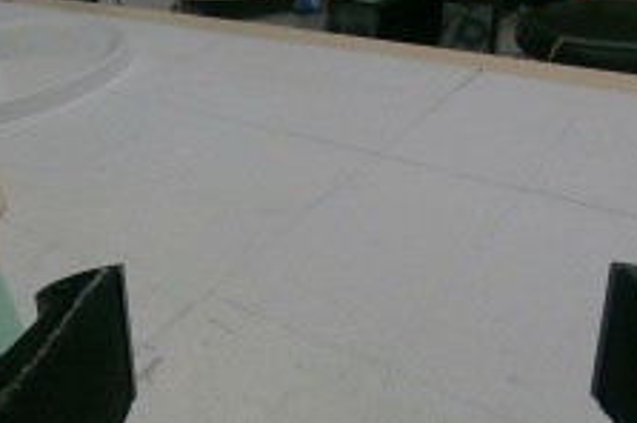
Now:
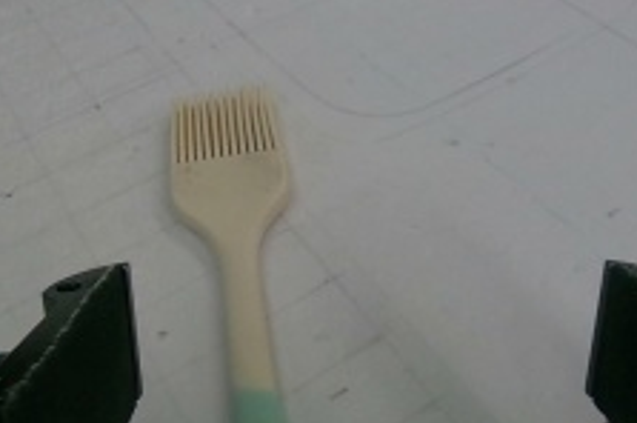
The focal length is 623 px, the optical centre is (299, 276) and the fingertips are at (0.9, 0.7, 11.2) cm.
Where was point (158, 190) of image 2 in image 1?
out of view
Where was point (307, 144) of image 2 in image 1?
[13, 186]
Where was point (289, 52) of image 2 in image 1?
[2, 154]
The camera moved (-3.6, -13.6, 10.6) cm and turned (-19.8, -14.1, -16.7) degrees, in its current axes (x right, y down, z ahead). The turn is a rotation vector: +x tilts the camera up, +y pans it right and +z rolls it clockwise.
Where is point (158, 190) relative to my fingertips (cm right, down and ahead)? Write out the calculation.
In image 1: out of view, so can't triangulate
Depth ≈ 17.5 cm
Right of the camera = (x - centre x) · depth / focal length = (158 - 299) · 17.5 / 623 = -4.0 cm
Down from the camera = (y - centre y) · depth / focal length = (190 - 276) · 17.5 / 623 = -2.4 cm
From the fingertips = (right, down, depth) - fingertips = (-4.0, -2.4, 17.5) - (0.9, 0.7, 11.2) = (-4.9, -3.1, 6.3) cm
Between the fingers? no
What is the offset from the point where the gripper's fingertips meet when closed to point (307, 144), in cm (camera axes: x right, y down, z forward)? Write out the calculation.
In image 1: (13, 186)
Lens distortion: small
With the camera's turn undone = (13, 186) rotated by (19.8, 14.1, 16.7) degrees = (228, -102)
Disparity in y = -102 - 144 = -246 px
Pixels from centre = -102 - 276 = -378 px
Depth = (focal length · move down - pixels from centre · move ahead) / disparity = (623 · (-13.6) - (-378) · 10.6) / (-246) = (-8472.8 - (-4006.8)) / (-246) = -4466 / (-246) = 18.2 cm
Right of the camera = (x - centre x) · depth / focal length = (307 - 299) · 18.2 / 623 = 0.2 cm
Down from the camera = (y - centre y) · depth / focal length = (144 - 276) · 18.2 / 623 = -3.9 cm
From the fingertips = (right, down, depth) - fingertips = (0.2, -3.9, 18.2) - (0.9, 0.7, 11.2) = (-0.7, -4.6, 7.0) cm
Between the fingers? no
